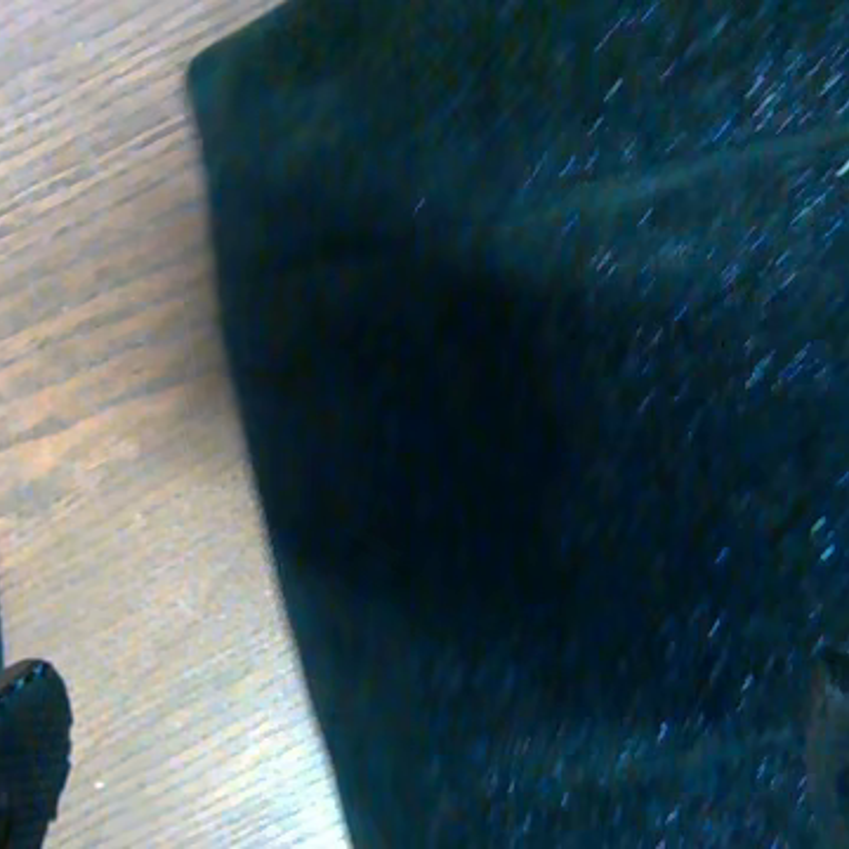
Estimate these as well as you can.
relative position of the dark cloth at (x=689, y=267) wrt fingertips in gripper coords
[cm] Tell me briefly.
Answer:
Head 7.9cm right, 1.7cm up and 14.6cm forward.
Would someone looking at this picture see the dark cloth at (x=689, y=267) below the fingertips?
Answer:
No.
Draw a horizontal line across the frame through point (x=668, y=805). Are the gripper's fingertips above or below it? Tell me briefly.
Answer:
In the frame, the gripper's fingertips are above point (x=668, y=805).
